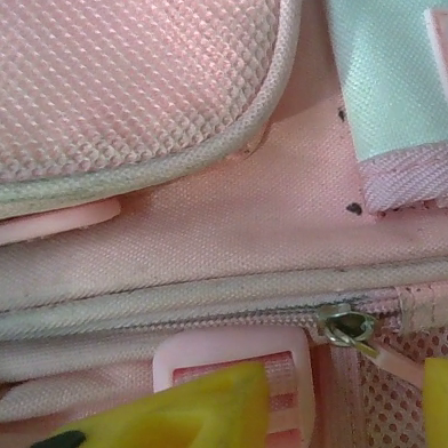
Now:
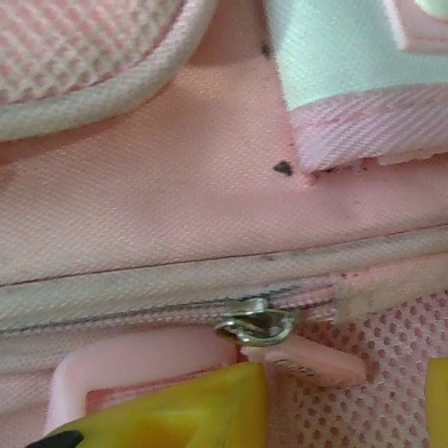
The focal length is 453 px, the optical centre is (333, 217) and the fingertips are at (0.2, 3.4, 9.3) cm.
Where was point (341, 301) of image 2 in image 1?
[405, 313]
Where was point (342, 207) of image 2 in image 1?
[406, 232]
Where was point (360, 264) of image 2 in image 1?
[422, 279]
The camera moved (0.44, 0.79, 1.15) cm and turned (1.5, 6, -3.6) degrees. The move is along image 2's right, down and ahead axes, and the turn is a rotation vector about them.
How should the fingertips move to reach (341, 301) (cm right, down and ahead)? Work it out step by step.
Match in image 1: (405, 313)
Lens distortion: small
With the camera's turn undone = (405, 313) rotated by (-1.5, -6, 3.6) degrees = (351, 327)
Parallax in y = 327 - 301 = 26 px
Pixels from centre = 327 - 217 = 110 px
Depth = (focal length · move down - pixels from centre · move ahead) / parallax = (453 · 0.79 - 110 · 1.15) / 26 = (357.87 - 126.5) / 26 = 231.37 / 26 = 8.9 cm
Right of the camera = (x - centre x) · depth / focal length = (341 - 333) · 8.9 / 453 = 0.2 cm
Down from the camera = (y - centre y) · depth / focal length = (301 - 217) · 8.9 / 453 = 1.7 cm
Offset = (right, down, depth) - fingertips = (0.2, 1.7, 8.9) - (0.2, 3.4, 9.3) = (0.0, -1.7, -0.4) cm
Between the fingers? maybe
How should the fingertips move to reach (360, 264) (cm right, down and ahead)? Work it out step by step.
Match in image 1: (422, 279)
Lens distortion: small
With the camera's turn undone = (422, 279) rotated by (-1.5, -6, 3.6) degrees = (369, 294)
Parallax in y = 294 - 264 = 30 px
Pixels from centre = 294 - 217 = 77 px
Depth = (focal length · move down - pixels from centre · move ahead) / parallax = (453 · 0.79 - 77 · 1.15) / 30 = (357.87 - 88.55) / 30 = 269.32 / 30 = 9.0 cm
Right of the camera = (x - centre x) · depth / focal length = (360 - 333) · 9.0 / 453 = 0.5 cm
Down from the camera = (y - centre y) · depth / focal length = (264 - 217) · 9.0 / 453 = 0.9 cm
Offset = (right, down, depth) - fingertips = (0.5, 0.9, 9.0) - (0.2, 3.4, 9.3) = (0.3, -2.5, -0.3) cm
Between the fingers? no
